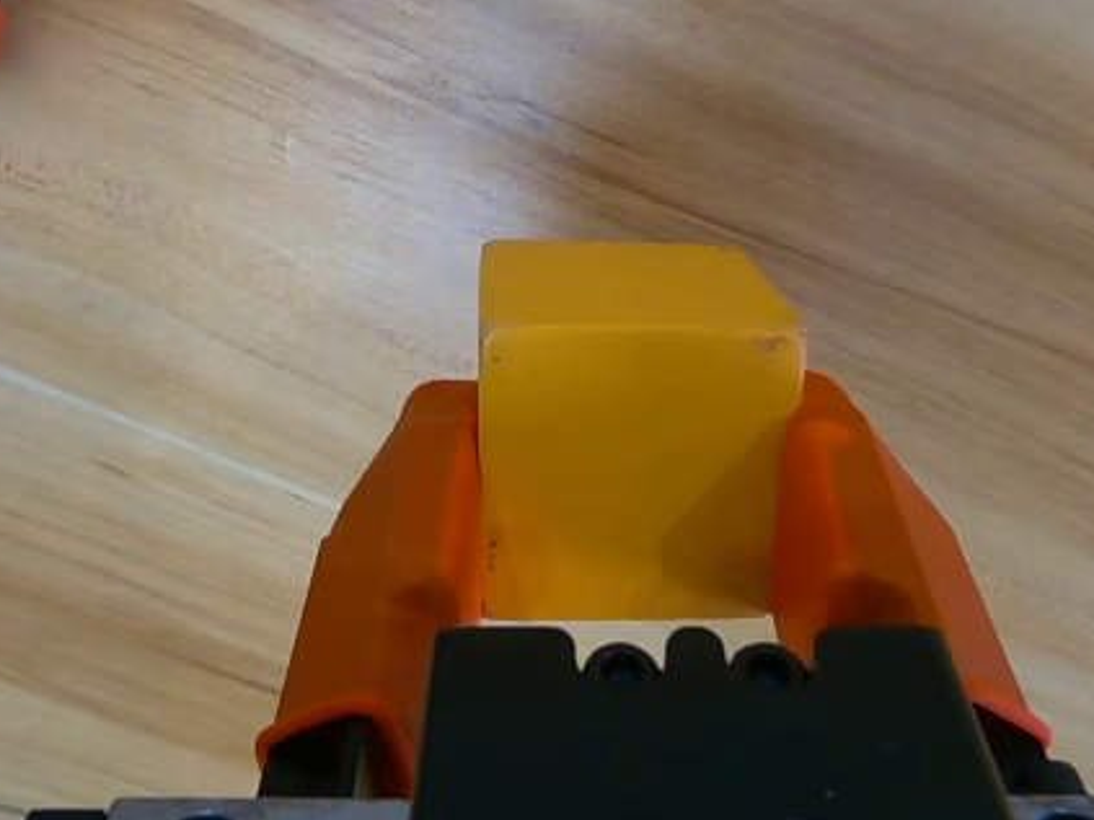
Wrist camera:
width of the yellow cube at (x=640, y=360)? Around 3.8 centimeters
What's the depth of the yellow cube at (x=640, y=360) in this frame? Around 12.2 centimeters
